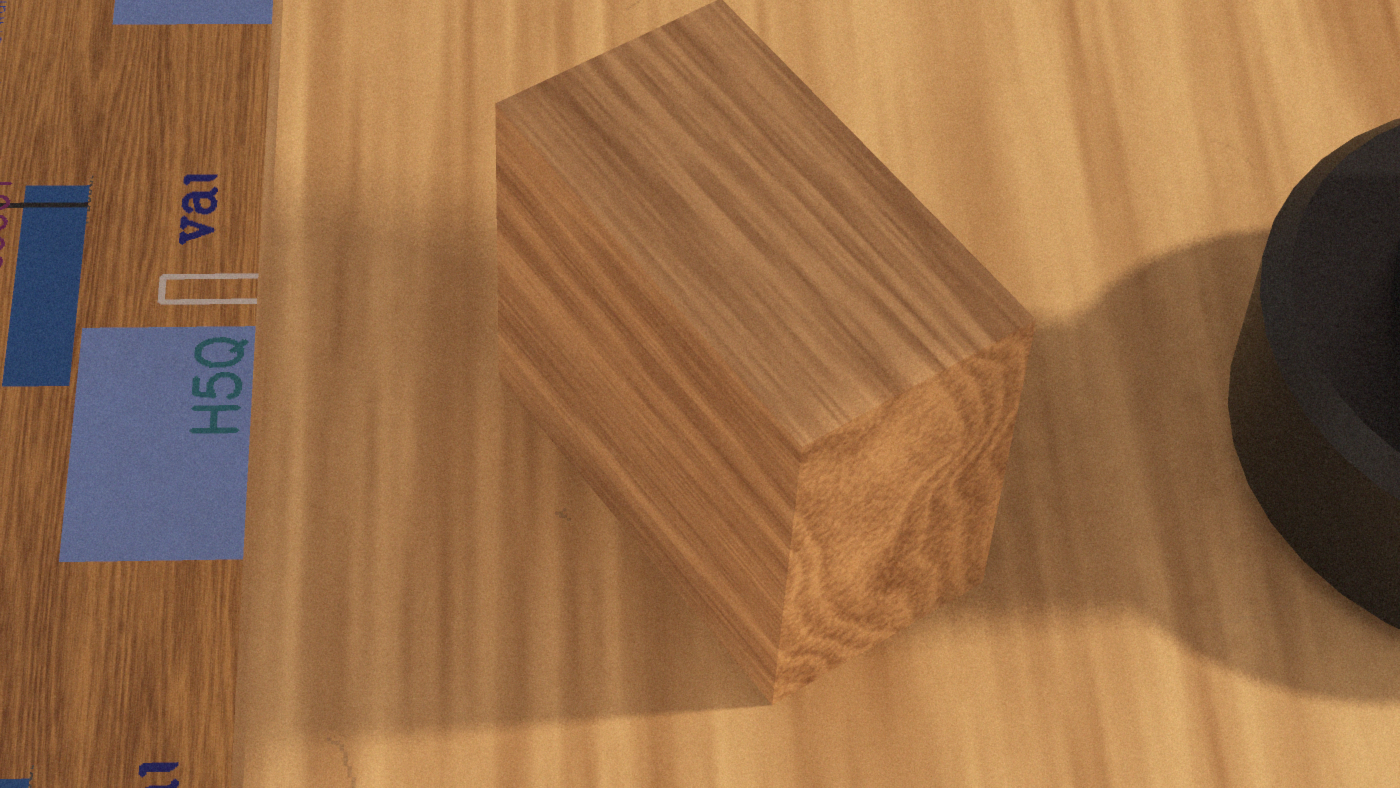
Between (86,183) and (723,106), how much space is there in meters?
0.926

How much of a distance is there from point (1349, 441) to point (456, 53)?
6.91 inches

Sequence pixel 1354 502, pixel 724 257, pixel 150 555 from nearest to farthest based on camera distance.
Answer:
pixel 724 257, pixel 1354 502, pixel 150 555

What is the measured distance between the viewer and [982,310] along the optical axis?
0.413 metres

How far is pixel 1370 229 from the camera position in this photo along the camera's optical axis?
46.4 centimetres

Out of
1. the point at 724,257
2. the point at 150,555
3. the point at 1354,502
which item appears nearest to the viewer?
the point at 724,257

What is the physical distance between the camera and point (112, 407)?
1243 mm

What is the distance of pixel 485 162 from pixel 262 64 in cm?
87.9

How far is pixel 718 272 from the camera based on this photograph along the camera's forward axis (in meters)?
0.415

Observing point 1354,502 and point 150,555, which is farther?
point 150,555

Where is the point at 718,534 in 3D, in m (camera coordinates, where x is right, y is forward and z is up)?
(0.003, 0.435, -0.020)

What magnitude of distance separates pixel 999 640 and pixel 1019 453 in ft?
0.118

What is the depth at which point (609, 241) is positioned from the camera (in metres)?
0.421

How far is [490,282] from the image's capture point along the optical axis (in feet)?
1.624

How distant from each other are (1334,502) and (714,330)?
0.339 feet

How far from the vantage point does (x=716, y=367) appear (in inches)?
16.11

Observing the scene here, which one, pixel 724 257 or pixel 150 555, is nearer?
pixel 724 257

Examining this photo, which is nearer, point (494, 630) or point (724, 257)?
point (724, 257)

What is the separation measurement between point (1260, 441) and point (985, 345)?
0.073m

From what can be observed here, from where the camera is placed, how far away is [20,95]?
135.0 cm

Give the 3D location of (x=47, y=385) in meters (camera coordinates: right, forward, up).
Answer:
(-0.270, 1.248, 0.004)

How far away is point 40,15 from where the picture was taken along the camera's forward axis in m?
1.381

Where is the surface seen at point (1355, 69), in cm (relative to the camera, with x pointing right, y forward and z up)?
(11.6, 53.5, 5.7)
